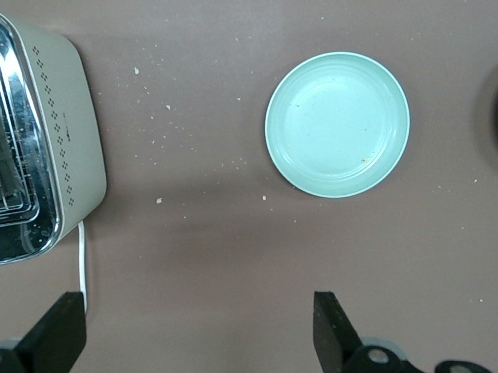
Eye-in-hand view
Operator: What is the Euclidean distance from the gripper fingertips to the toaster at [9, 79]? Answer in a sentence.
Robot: Measured at the fingertips, my distance to the toaster at [9, 79] is 297 millimetres.
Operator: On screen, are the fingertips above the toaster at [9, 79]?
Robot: No.
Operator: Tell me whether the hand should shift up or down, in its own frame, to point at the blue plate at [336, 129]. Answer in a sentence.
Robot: In the gripper's frame, the vertical direction toward the blue plate at [336, 129] is up.
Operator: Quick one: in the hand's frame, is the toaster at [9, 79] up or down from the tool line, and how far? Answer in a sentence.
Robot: The up/down offset of the toaster at [9, 79] from the tool axis, in the gripper's frame, is 113 millimetres up.
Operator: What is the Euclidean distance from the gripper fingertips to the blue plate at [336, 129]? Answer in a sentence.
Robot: Measured at the fingertips, my distance to the blue plate at [336, 129] is 427 millimetres.
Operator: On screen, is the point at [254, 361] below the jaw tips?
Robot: Yes.
